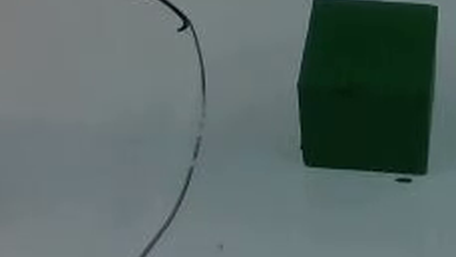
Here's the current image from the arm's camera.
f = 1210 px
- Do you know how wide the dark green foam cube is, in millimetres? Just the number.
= 50
